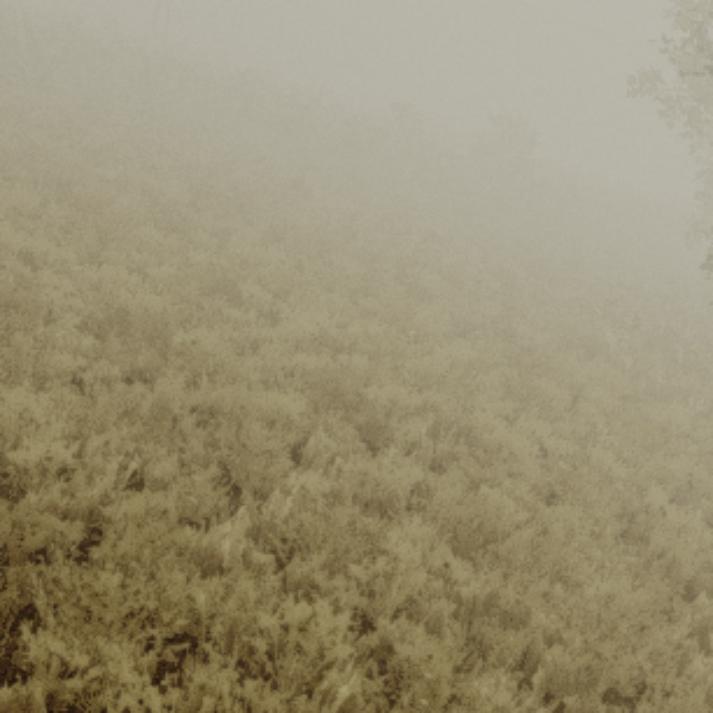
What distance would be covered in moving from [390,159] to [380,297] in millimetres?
20051

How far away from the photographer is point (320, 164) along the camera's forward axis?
926 inches

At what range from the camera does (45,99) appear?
20.1 meters

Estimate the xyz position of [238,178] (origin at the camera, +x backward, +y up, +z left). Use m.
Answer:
(-18.21, 4.32, 2.70)

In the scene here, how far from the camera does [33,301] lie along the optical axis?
26.9 ft

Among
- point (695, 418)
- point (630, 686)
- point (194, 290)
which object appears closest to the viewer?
point (630, 686)

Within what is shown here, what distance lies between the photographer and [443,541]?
233 inches

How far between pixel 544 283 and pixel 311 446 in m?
10.5

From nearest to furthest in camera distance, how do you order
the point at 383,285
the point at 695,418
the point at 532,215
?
the point at 695,418 → the point at 383,285 → the point at 532,215

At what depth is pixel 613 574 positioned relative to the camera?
6.31 meters

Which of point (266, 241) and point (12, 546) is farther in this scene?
point (266, 241)

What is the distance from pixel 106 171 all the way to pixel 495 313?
7.82 meters

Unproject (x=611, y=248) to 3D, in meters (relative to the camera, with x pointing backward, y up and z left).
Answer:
(-24.17, 3.71, -8.72)

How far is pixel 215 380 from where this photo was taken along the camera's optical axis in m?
7.60

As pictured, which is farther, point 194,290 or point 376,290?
point 376,290

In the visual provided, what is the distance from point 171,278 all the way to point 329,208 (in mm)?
8171

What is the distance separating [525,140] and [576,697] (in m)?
33.1

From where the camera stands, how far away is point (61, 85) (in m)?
23.1

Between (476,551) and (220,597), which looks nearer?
(220,597)

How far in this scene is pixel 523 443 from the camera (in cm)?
772

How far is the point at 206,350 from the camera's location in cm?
809

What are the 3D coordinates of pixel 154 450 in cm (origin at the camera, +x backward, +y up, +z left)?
(-665, -77, 164)
